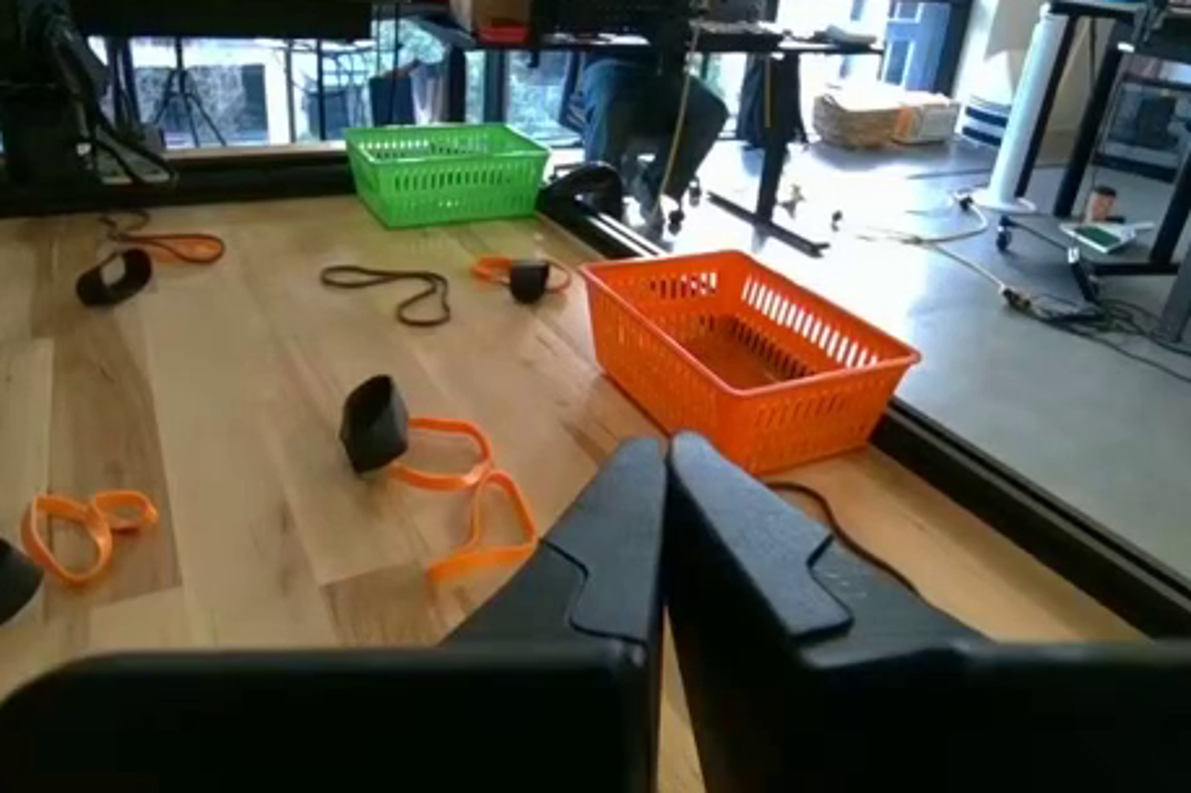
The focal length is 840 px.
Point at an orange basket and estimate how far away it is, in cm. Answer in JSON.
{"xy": [750, 365], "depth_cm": 48.6}
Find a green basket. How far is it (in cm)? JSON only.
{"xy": [438, 172], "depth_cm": 65.2}
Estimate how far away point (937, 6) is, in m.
5.236
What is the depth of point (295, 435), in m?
0.396
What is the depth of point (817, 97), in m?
4.851
